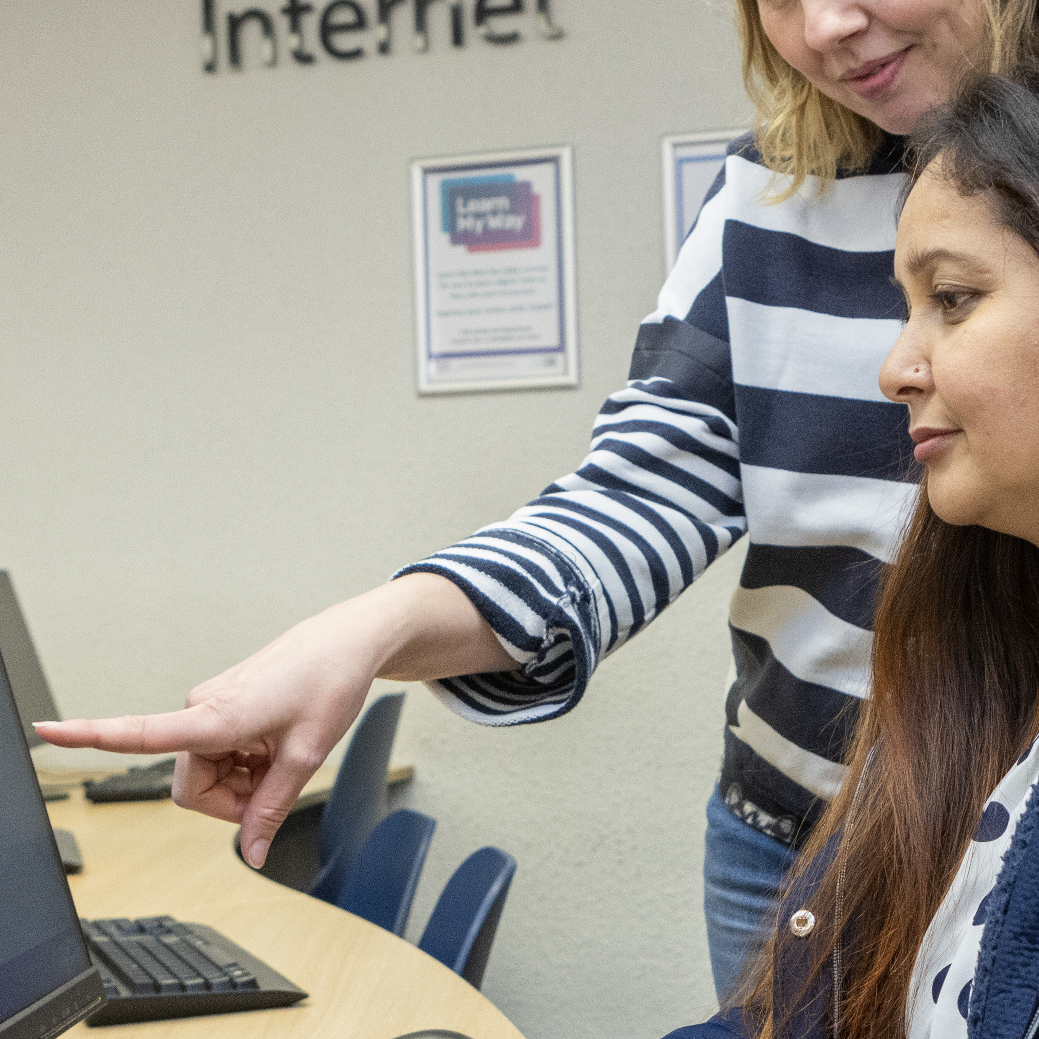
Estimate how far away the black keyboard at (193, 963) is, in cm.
152.6
